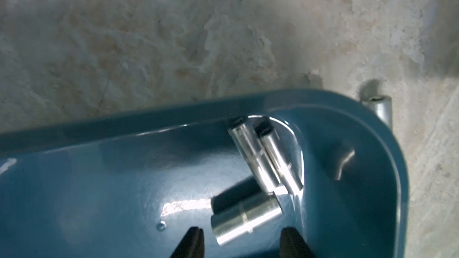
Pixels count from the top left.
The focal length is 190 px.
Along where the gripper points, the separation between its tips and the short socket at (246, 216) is 1 in.
